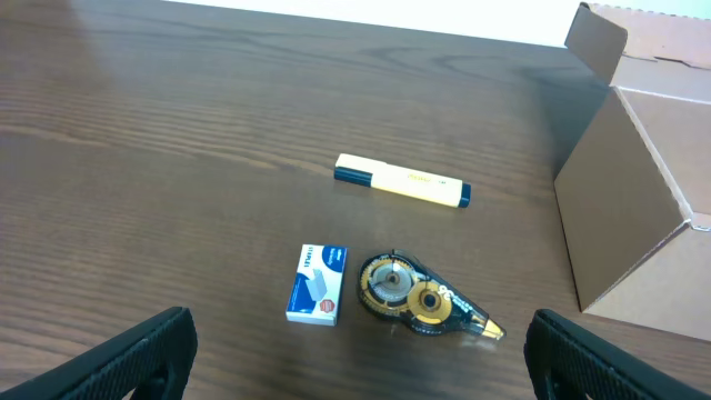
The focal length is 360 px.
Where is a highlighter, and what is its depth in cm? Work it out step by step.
Position in the image: (363, 171)
Opposite edges: (335, 164), (470, 196)
Span in pixels = √((470 - 335)² + (196 - 164)²) = 139 px
Physical span ≈ 11.7 cm
Depth = focal length × physical span / span in pixels = 360 × 11.7 / 139 = 30.3 cm
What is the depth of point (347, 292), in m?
0.244
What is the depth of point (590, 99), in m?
0.442
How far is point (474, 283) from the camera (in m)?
0.255
